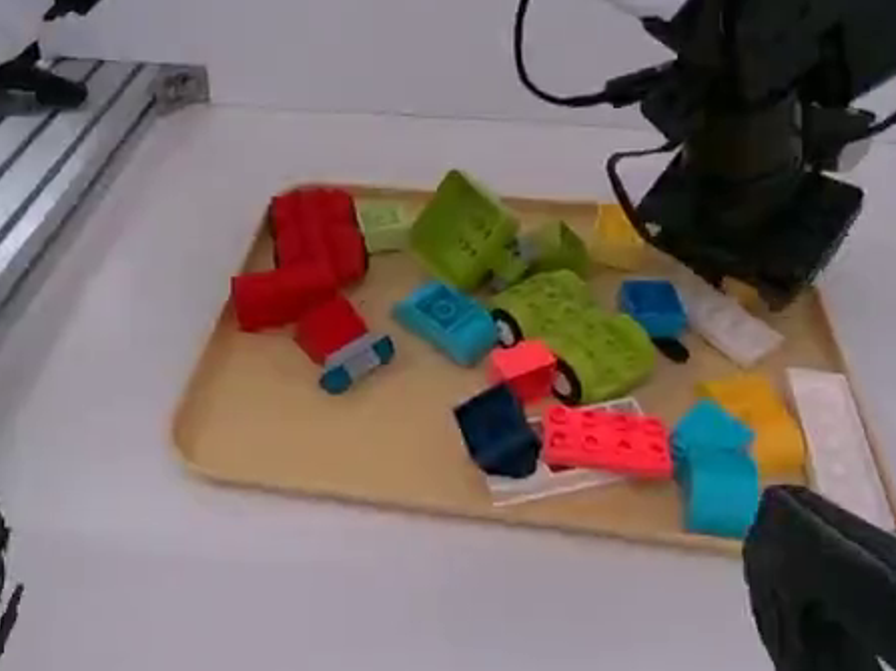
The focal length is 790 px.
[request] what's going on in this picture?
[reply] a bunch of colourful toy building bricks are scattered on a tan tray on a white surface, with dark robotic-looking gear around the edges.
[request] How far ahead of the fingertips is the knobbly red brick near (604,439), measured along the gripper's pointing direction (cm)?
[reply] About 24.9cm
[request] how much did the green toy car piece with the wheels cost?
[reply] can't tell from a photo
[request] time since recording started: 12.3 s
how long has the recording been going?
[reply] it's been going for 12.3 seconds.
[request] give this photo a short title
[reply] colourful toy bricks on a tray
